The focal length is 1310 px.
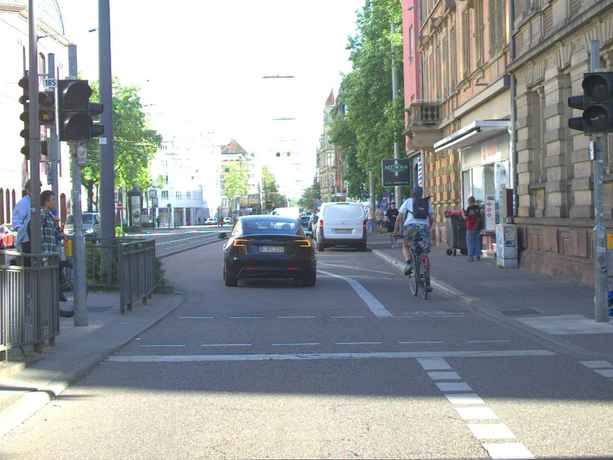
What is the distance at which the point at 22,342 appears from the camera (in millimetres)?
11810

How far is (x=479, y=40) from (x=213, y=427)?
106ft

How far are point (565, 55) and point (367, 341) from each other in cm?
1394

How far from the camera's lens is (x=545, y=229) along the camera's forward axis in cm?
2928

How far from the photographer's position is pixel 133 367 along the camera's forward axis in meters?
12.3

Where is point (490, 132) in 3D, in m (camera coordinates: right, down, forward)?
(4.77, -2.53, 34.01)

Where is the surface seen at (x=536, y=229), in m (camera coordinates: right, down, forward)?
(5.29, -0.02, 30.14)

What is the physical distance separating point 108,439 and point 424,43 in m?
48.8

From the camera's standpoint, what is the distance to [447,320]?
57.0 ft

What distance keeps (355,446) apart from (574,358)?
15.8ft

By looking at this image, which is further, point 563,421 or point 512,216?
point 512,216

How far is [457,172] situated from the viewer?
47253 mm

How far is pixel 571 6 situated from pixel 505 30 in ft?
30.6

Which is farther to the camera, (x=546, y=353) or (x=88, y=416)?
(x=546, y=353)

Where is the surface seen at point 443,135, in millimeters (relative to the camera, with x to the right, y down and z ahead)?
(4986, -3424, 47607)

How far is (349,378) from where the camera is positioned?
36.6 ft

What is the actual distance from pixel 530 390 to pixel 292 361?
2883mm

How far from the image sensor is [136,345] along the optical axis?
46.6 ft

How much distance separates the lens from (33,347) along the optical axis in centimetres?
1313

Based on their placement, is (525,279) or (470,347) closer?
(470,347)

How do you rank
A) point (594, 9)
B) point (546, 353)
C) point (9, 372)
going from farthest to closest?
1. point (594, 9)
2. point (546, 353)
3. point (9, 372)

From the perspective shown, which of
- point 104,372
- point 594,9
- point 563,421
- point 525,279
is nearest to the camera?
point 563,421

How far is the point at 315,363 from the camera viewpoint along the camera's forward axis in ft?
40.7
